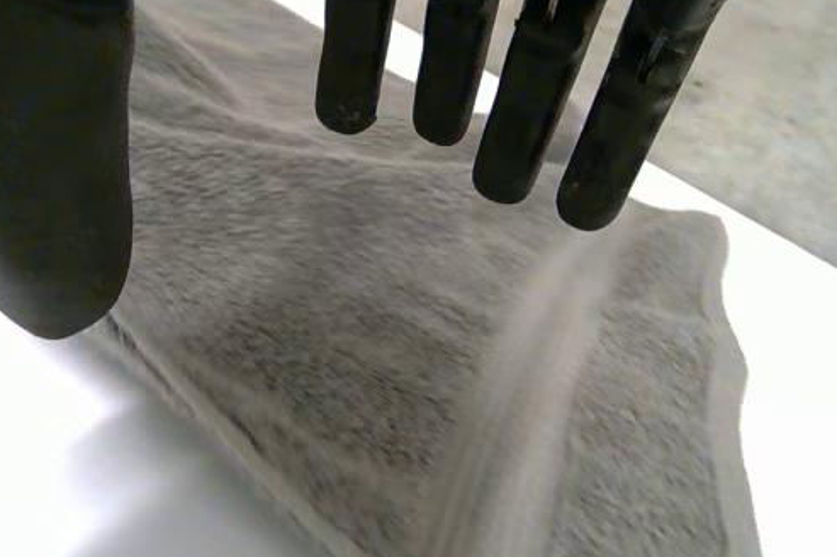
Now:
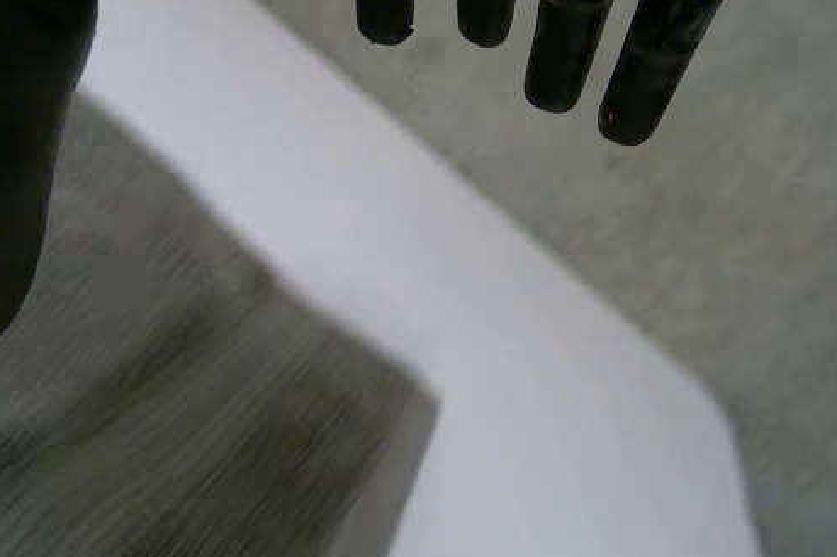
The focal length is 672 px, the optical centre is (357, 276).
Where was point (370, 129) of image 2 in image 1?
[645, 180]
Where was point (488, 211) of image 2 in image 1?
[792, 250]
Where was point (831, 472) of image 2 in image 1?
out of view
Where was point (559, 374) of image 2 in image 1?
out of view
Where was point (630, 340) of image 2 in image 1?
out of view
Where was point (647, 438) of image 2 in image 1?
out of view
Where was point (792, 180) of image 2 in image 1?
out of view
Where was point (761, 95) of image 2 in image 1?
out of view
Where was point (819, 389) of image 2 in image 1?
out of view
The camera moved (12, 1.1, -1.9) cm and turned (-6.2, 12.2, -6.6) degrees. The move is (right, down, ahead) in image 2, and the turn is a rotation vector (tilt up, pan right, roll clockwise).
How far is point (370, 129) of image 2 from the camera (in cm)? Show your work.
Match in image 1: (645, 180)
Lens distortion: small
Without the rotation = (645, 180) rotated by (6.2, -12.2, 6.6) degrees = (504, 138)
Parallax in x = 504 − 370 = 134 px
Pixels from centre = 504 − 357 = 147 px
Depth = (focal length × move right − pixels from centre × move ahead) / parallax = (672 × 12 − 147 × (-1.9)) / 134 = (8064 − (-279.3)) / 134 = 8343.3 / 134 = 62.3 cm
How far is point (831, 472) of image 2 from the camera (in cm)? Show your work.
Match in image 1: out of view, so can't triangulate
Depth ≈ 64.0 cm
